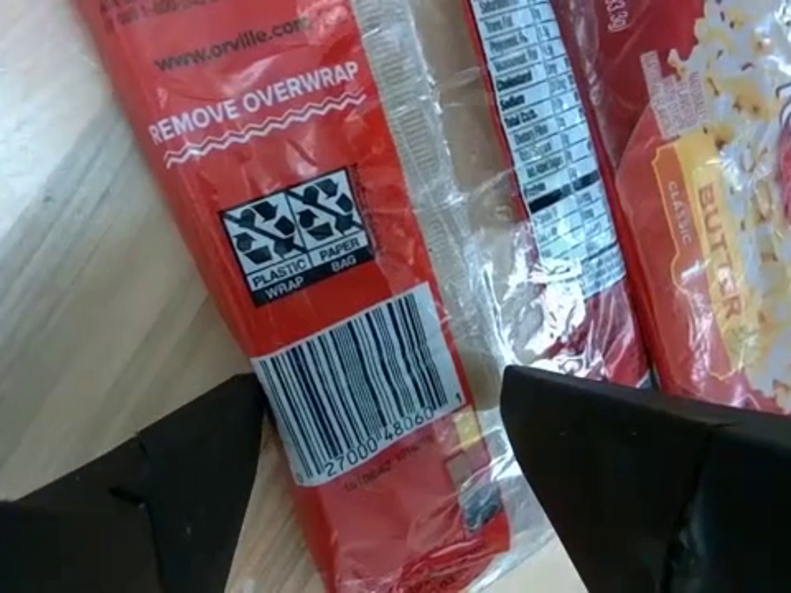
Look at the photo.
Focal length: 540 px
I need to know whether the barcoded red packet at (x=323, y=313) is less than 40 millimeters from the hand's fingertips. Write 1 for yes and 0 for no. 1
